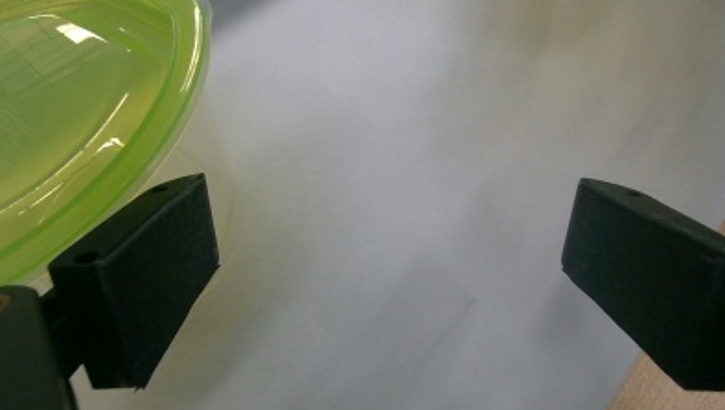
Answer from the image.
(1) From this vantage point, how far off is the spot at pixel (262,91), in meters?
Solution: about 0.17 m
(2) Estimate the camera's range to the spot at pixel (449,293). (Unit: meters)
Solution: about 0.13 m
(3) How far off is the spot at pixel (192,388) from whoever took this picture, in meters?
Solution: about 0.12 m
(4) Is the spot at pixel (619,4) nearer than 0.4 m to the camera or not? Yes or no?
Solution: yes
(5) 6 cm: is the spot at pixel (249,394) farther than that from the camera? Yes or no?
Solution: yes
